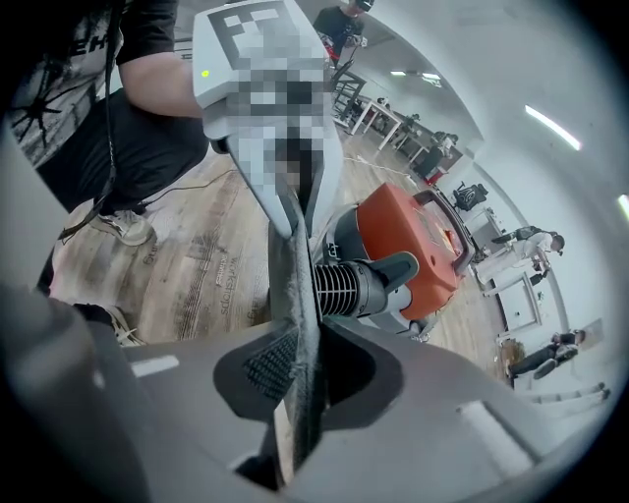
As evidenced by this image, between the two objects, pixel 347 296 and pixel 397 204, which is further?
pixel 397 204

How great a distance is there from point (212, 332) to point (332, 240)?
1.371ft

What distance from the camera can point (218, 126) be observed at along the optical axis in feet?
0.301

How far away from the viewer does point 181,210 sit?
1.501 feet

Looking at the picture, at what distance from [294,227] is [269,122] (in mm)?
94

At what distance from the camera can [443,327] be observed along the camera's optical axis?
0.746 meters

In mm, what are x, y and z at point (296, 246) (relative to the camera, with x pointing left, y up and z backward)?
(17, -1, -127)

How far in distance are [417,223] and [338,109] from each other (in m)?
3.912

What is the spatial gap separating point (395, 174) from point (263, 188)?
8.251 ft

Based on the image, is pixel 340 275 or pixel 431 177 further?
pixel 431 177

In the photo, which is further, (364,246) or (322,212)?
(364,246)

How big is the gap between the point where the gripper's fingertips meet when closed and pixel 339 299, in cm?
3.7

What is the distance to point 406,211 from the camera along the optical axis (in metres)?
0.172

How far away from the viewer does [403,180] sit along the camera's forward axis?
2061mm

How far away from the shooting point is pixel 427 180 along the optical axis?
3.478 metres

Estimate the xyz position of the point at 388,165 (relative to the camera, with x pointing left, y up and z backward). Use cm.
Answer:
(-119.6, 130.4, -211.4)

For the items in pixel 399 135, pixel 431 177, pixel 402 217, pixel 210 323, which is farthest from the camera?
pixel 399 135

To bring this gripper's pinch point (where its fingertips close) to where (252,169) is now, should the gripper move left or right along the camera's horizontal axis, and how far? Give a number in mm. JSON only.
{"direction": "left", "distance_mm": 44}

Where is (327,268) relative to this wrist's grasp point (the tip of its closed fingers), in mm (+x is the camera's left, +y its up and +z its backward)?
(-19, 30, -34)

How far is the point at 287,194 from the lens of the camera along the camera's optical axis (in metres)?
0.125

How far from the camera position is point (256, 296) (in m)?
0.440

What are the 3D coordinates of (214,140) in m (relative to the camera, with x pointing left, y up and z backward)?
(0.090, 0.093, -0.101)

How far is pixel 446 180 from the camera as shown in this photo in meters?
3.606

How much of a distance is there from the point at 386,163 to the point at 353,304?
2710 mm

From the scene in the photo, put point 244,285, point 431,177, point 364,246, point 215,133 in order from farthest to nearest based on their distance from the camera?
point 431,177, point 244,285, point 364,246, point 215,133

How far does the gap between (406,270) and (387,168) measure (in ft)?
7.955

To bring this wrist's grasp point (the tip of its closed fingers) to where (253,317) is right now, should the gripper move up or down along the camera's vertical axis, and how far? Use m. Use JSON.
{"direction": "down", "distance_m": 0.168}
